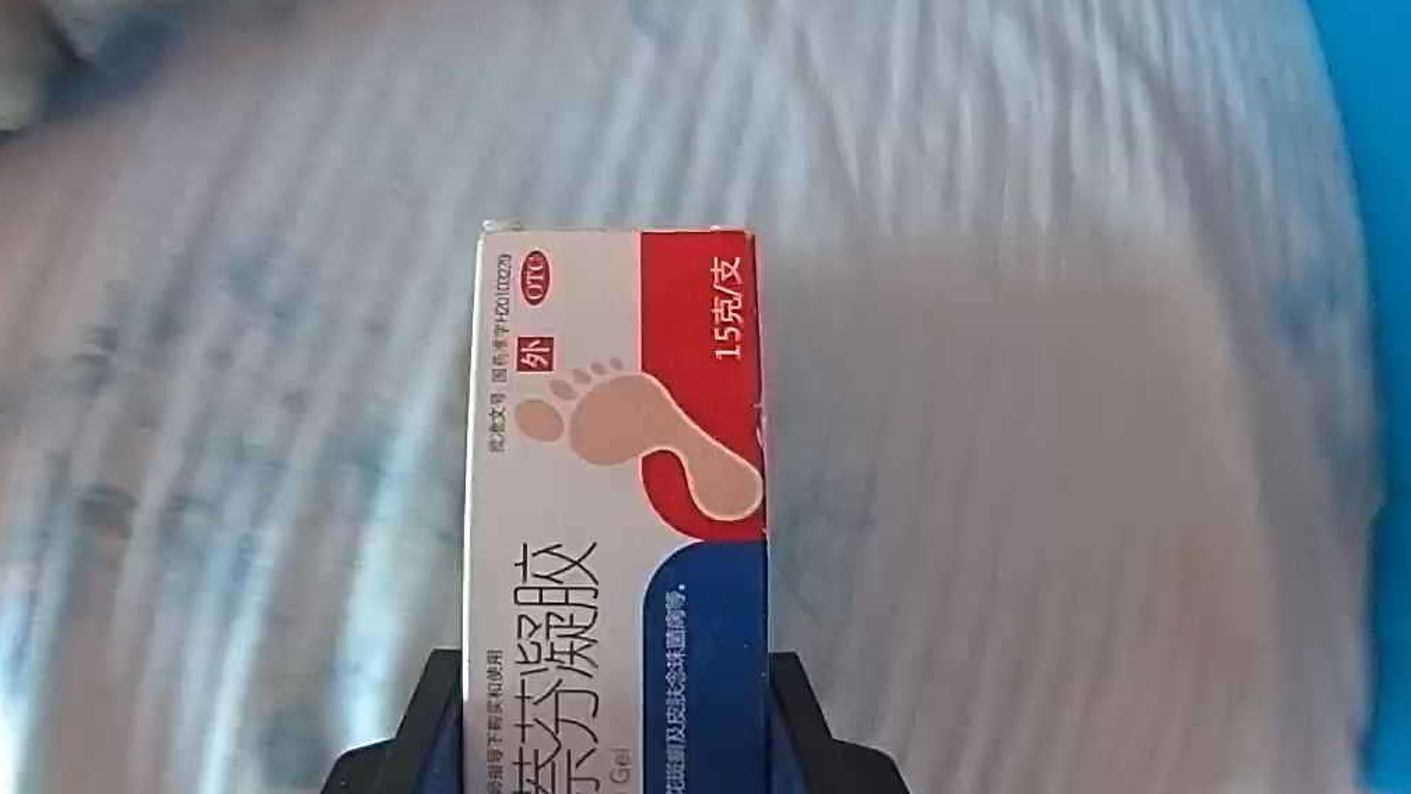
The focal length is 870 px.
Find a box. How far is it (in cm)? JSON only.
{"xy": [613, 642], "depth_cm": 10.5}
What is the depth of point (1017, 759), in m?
0.132
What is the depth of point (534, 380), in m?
0.113
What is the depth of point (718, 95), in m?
0.168
